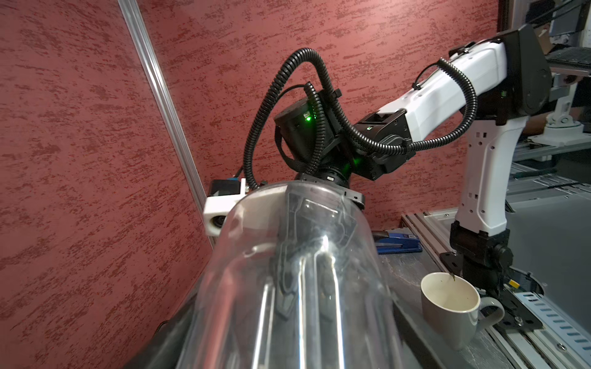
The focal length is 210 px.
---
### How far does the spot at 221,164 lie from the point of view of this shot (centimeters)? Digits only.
76.3

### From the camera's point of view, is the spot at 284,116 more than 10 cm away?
Yes

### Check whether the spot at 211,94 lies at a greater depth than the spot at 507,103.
Yes

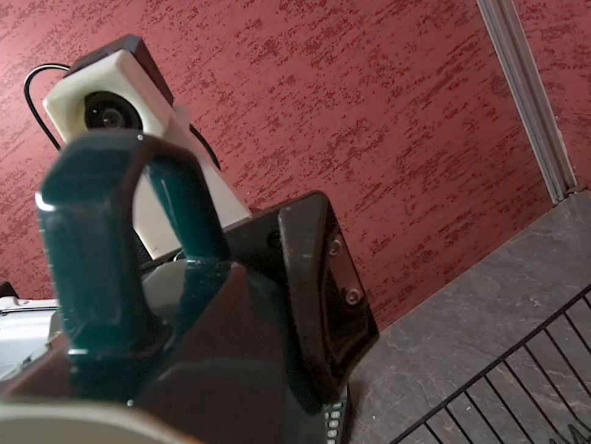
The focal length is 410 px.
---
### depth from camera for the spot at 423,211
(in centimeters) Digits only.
76.2

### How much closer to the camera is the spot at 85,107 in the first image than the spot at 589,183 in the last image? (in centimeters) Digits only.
27.0

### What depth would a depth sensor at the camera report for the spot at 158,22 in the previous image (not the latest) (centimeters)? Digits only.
62.9

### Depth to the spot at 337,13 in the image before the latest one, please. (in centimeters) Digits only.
58.2

